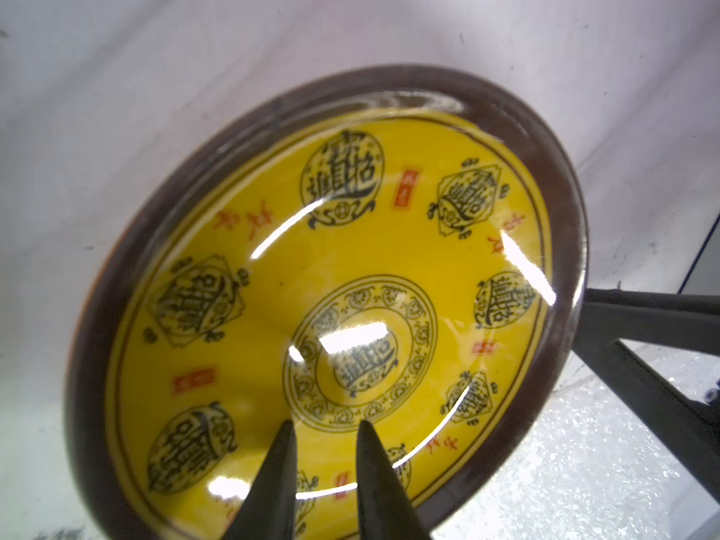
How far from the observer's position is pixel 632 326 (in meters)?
0.129

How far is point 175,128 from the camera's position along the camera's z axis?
0.069 meters

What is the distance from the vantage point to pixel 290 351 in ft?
0.277

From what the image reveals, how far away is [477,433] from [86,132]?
158mm

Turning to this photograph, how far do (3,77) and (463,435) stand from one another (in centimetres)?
16.8

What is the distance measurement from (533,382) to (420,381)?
0.169ft

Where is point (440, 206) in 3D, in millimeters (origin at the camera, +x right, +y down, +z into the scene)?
(24, -18, 93)

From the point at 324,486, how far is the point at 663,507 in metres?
0.404

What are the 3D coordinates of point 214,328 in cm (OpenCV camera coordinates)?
(-3.6, 1.4, 7.2)

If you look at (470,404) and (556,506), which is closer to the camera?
(470,404)

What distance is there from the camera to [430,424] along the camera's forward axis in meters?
0.121

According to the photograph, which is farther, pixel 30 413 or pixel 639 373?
pixel 639 373

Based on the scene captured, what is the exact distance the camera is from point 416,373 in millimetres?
110

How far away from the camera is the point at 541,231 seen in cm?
11.0

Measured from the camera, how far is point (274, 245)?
74 mm

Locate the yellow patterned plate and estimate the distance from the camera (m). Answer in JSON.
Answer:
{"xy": [326, 280], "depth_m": 0.084}

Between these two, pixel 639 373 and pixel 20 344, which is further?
pixel 639 373

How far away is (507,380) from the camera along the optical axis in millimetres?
128
